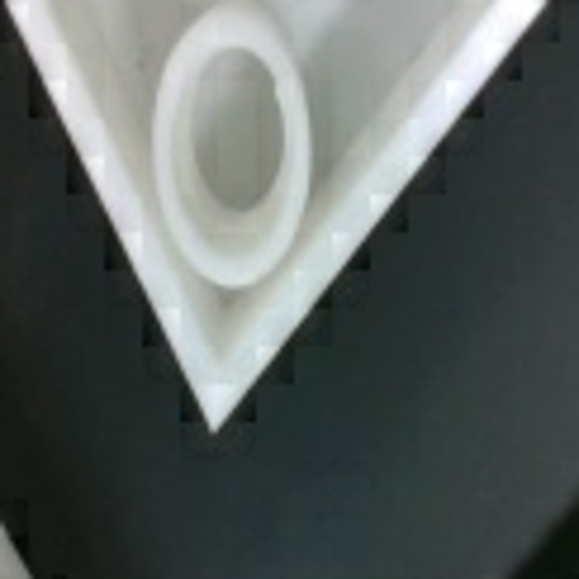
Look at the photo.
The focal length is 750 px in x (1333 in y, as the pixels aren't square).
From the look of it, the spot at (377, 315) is 192 mm from the camera.
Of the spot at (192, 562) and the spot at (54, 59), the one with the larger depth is the spot at (192, 562).
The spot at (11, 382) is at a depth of 191 mm.
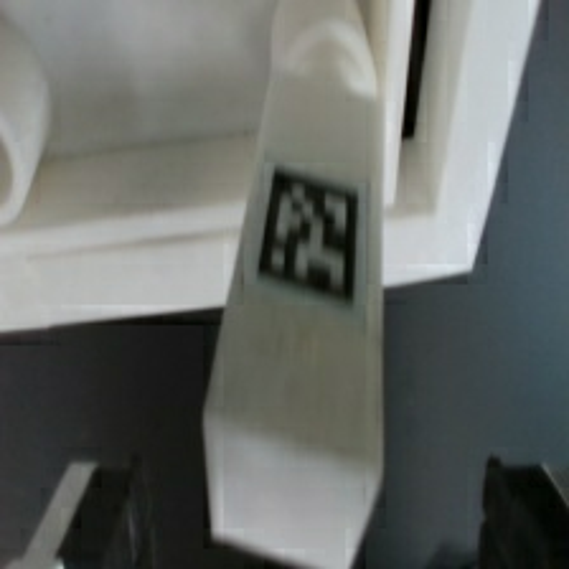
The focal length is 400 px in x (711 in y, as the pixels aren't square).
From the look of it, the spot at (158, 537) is 298 mm from the camera.
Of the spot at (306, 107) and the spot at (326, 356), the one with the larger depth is the spot at (306, 107).
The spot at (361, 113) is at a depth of 107 mm.
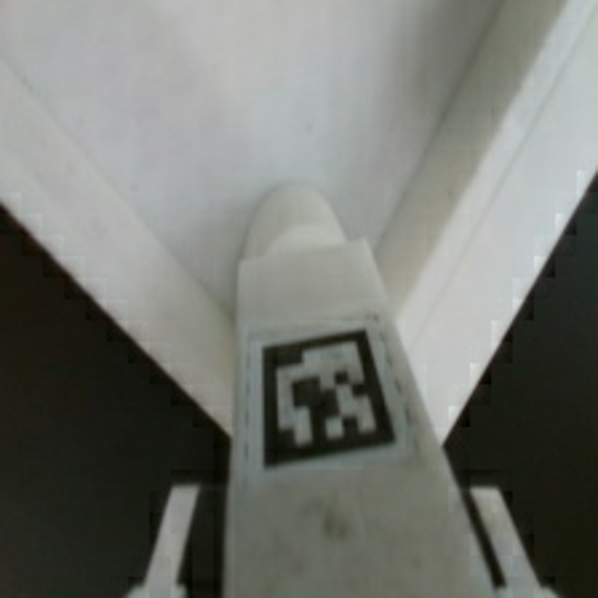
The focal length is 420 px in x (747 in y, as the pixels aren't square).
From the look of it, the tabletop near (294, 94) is 124 mm from the camera.
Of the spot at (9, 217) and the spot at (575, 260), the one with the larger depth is the spot at (575, 260).
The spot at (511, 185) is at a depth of 112 mm.
